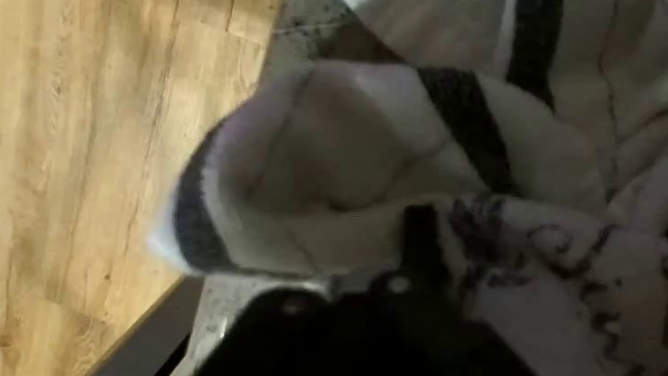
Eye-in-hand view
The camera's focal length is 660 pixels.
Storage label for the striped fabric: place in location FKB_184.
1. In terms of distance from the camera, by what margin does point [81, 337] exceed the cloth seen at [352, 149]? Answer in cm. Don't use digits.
One hundred thirty centimetres.
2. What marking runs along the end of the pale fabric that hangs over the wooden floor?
A dark stripe
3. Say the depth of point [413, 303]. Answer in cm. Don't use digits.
Twelve centimetres.
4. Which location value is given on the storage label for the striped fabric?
The location given on the label is FKB_184.
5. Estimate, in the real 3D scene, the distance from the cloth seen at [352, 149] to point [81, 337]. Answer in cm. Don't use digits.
One hundred forty-three centimetres.
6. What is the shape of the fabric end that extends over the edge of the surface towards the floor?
It is a folded flap with a rounded upper edge that narrows towards a corner at the left.
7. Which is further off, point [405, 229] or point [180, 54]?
Point [180, 54].
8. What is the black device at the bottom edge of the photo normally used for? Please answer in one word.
Gripping
